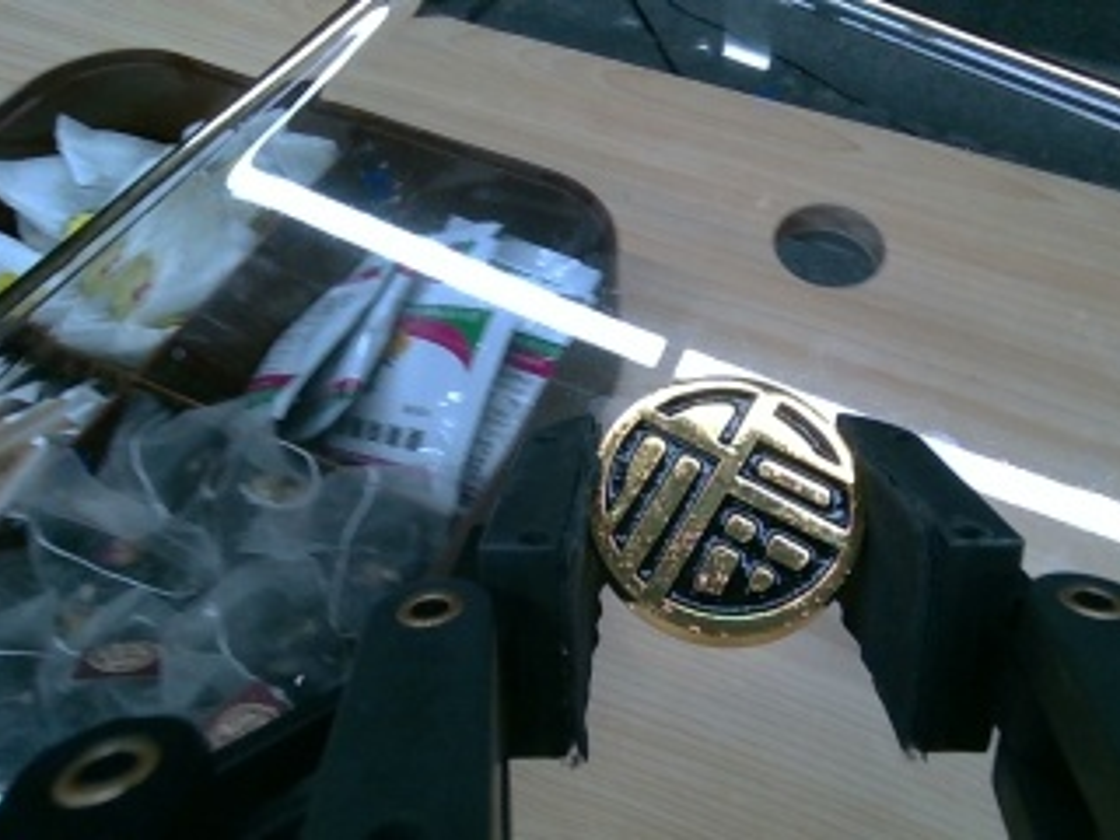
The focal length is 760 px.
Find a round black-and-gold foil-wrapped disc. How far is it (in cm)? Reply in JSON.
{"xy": [722, 498], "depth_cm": 8.8}
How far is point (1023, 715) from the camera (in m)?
0.069
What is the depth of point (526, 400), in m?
0.249
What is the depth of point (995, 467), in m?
0.284
